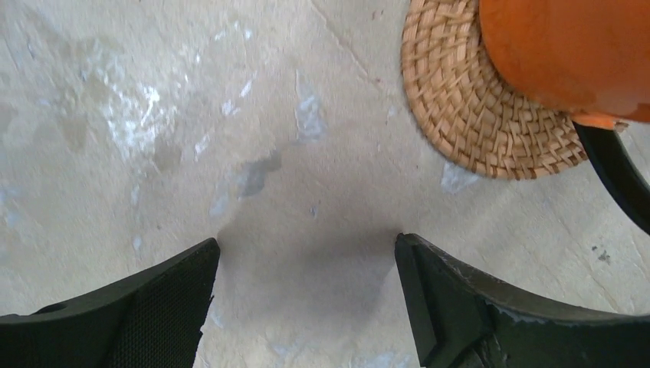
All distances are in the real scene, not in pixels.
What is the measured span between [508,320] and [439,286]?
0.117 ft

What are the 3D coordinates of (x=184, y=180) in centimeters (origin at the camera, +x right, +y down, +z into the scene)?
(-6.3, -0.3, 14.1)

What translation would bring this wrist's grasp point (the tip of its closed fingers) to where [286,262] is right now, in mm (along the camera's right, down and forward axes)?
(-13, 10, 7)

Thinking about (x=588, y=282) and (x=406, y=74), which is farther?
(x=588, y=282)

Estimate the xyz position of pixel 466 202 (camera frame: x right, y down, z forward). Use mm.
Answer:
(63, 7, 151)

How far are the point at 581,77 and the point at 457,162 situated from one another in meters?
0.059

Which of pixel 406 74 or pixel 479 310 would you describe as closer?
pixel 479 310

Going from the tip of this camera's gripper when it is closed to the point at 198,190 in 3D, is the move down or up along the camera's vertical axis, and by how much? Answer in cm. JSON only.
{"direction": "up", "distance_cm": 2.4}

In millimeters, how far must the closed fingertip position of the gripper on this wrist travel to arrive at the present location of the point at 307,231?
6

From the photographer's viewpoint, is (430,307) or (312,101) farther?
(312,101)

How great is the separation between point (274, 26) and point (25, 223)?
0.138 meters

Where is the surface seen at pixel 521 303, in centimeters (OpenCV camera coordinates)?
(4.2, 2.5, 7.2)

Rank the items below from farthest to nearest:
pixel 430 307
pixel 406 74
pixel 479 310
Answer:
1. pixel 406 74
2. pixel 430 307
3. pixel 479 310

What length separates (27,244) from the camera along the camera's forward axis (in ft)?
0.480

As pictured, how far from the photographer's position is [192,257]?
0.117 metres

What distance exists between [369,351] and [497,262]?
8.0 cm

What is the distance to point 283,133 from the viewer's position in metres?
0.137

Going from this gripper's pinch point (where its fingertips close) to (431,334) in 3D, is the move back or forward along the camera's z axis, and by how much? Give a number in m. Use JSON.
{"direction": "back", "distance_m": 0.044}

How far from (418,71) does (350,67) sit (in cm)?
2.7

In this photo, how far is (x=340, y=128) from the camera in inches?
5.43

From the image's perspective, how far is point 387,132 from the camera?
0.139 metres

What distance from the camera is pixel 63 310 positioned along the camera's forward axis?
7.1cm

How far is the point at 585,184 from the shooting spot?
151 millimetres

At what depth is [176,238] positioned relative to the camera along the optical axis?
14.9 cm

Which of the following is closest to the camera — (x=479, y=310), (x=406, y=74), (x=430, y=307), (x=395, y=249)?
(x=479, y=310)

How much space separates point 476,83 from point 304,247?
102mm

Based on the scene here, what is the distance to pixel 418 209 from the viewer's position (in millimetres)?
150
